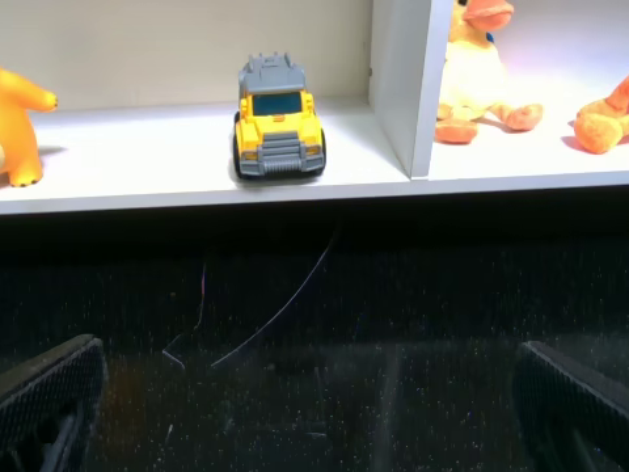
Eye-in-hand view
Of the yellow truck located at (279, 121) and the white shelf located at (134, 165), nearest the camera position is the yellow truck.
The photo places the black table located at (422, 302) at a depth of thirty-four centimetres.
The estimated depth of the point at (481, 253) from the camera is thirty-nine centimetres.
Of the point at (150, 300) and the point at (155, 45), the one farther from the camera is the point at (155, 45).
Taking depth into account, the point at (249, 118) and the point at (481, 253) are twenty-four centimetres apart.
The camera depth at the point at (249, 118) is twenty-seven centimetres.
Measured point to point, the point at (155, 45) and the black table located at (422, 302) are thirty-five centimetres apart.
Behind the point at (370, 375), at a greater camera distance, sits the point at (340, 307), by five centimetres.
